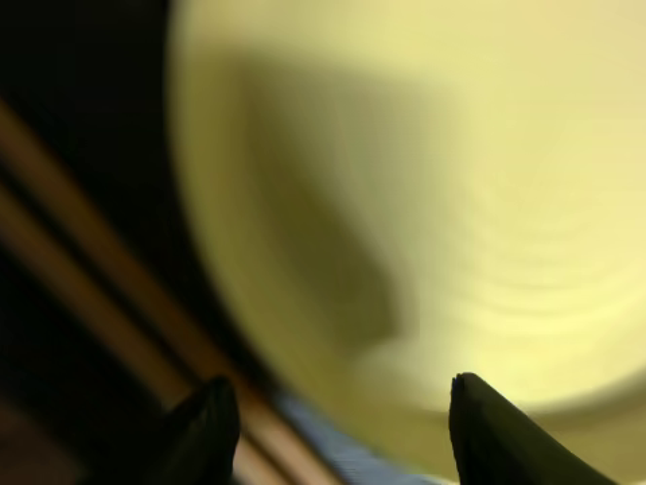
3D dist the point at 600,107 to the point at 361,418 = 4 inches.
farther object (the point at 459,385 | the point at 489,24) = The point at 489,24.
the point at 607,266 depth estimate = 5 inches.
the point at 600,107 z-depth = 5 inches.
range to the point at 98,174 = 4 inches.
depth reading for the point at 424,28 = 4 inches.
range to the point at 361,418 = 5 inches.
